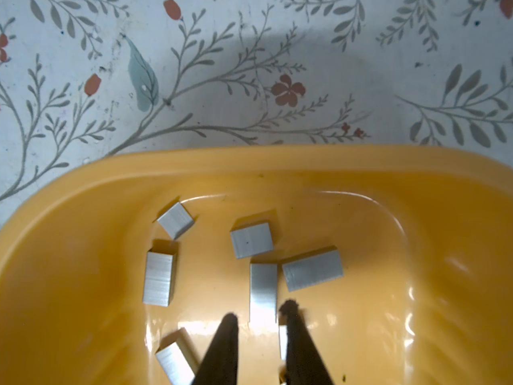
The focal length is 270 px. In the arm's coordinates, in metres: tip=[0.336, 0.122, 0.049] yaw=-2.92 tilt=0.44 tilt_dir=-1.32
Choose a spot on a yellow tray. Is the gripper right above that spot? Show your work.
Yellow tray: pixel (459, 325)
Spot straight below the gripper: (261, 286)
Error right in the picture ≈ 0.082 m
Error up in the picture ≈ -0.008 m
Picture right, in the arm's axes = (cos(yaw), sin(yaw)) = (cos(-2.92), sin(-2.92)) = (-0.976, -0.220)
Picture up, in the arm's axes = (-sin(yaw), cos(yaw)) = (0.220, -0.976)
Move = error right · picture right + error up · picture up = 0.082 · (-0.976, -0.220) + (-0.008) · (0.220, -0.976) = (-0.082, -0.010) m
New position = tip + move = (0.336, 0.122) + (-0.082, -0.010) = (0.254, 0.112) m
Length of the move = √((-0.082)² + (-0.010)²) = 0.083 m
Lined up (within 0.02 m)? 0.083 ≥ 0.02, so no
